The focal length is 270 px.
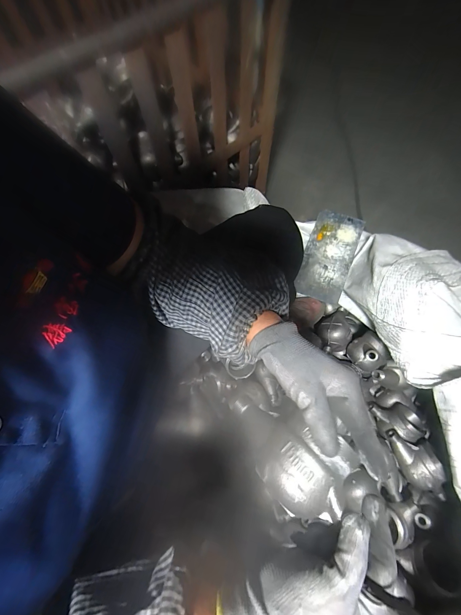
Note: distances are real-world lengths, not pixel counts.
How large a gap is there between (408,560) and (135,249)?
749 millimetres

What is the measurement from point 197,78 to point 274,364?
0.94 meters

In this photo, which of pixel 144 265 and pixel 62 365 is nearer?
pixel 62 365

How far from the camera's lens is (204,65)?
76.2 centimetres

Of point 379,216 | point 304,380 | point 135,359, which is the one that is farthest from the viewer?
point 379,216

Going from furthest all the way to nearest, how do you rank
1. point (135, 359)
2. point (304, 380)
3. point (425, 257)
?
point (425, 257), point (135, 359), point (304, 380)

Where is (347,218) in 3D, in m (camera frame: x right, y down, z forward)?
(0.294, -0.225, 0.681)

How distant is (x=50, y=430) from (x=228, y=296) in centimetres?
18.3

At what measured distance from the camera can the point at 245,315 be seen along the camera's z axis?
0.26 meters

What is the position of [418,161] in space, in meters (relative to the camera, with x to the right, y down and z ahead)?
(0.732, -0.568, 1.052)

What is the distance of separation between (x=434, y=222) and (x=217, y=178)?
102.1cm

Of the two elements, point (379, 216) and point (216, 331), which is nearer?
point (216, 331)

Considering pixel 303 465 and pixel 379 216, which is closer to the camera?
pixel 303 465

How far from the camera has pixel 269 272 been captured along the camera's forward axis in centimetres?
28.9

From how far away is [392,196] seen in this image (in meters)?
1.20

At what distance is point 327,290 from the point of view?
65.6cm

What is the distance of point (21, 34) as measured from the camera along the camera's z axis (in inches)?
11.74

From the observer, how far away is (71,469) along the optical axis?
0.20 m

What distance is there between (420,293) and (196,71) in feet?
2.83

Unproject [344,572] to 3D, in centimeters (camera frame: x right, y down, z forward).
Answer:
(8.4, 19.3, 19.7)

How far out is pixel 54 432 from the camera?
19.5 cm

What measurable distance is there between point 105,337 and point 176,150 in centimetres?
63.5

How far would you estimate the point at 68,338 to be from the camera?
194 mm
